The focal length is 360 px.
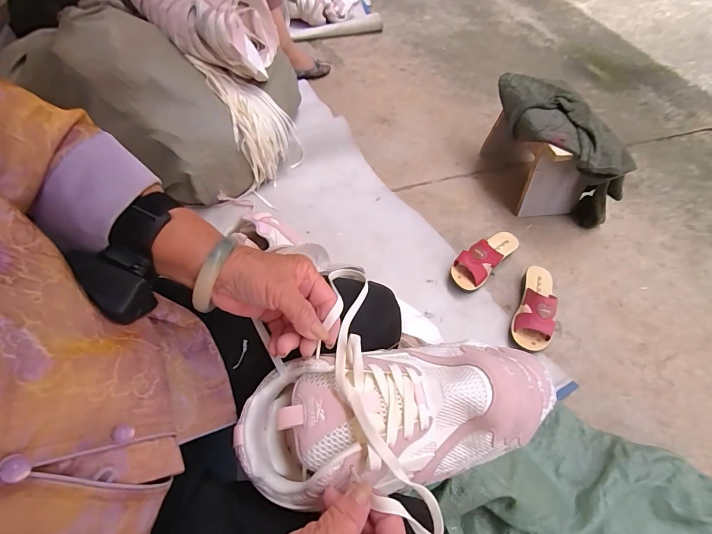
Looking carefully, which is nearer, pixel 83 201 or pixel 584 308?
pixel 83 201

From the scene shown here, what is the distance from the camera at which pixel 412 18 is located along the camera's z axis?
1765 mm

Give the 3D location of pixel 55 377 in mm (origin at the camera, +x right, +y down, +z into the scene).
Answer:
(-153, 56, 183)

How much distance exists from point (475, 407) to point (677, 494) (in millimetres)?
607

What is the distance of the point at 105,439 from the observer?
0.190 metres

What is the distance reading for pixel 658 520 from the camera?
2.030 ft

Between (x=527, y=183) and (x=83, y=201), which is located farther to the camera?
(x=527, y=183)

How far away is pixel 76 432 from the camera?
179mm

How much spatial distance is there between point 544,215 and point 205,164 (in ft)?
3.052

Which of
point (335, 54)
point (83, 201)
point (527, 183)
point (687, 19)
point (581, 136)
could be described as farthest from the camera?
point (687, 19)

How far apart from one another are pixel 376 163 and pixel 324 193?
0.727 ft

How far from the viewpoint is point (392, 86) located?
4.725 ft

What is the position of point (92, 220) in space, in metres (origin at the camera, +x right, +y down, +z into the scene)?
(-0.193, -0.034, 0.264)

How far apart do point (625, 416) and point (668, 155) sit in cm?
98.6

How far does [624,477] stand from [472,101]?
124.7cm

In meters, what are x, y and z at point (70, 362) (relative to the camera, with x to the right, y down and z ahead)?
(-0.153, 0.051, 0.192)

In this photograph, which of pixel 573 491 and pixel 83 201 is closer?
pixel 83 201

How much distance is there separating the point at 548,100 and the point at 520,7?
4.429ft

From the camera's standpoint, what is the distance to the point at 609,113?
1.377 meters

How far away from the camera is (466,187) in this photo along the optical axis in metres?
1.086

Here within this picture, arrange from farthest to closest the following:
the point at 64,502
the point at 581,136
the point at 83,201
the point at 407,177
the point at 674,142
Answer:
the point at 674,142, the point at 407,177, the point at 581,136, the point at 83,201, the point at 64,502

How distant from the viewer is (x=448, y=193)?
42.16 inches

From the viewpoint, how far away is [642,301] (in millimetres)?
881
